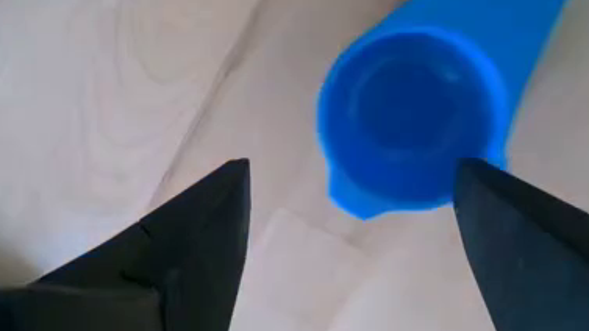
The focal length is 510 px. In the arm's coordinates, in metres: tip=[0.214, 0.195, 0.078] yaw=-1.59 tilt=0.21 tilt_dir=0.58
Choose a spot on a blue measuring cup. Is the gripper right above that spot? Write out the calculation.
Blue measuring cup: pixel (439, 97)
Where the gripper would land: (369, 118)
Offset right in the image ≈ 0.024 m
Offset up in the image ≈ 0.006 m
Image right, in the arm's axes = (cos(yaw), sin(yaw)) = (cos(-1.59), sin(-1.59)) = (-0.019, -1.000)
Image up, in the arm's axes = (-sin(yaw), cos(yaw)) = (1.000, -0.019)
Move = offset right * image right + offset up * image up = 0.024 * (-0.019, -1.000) + 0.006 * (1.000, -0.019) = (0.006, -0.024) m
Target = tip + move = (0.214, 0.195) + (0.006, -0.024) = (0.220, 0.171) m
Distance to move = sqrt(0.006^2 + (-0.024)^2) = 0.025 m
Lined up (within 0.02 m)? 0.025 >= 0.02, so no
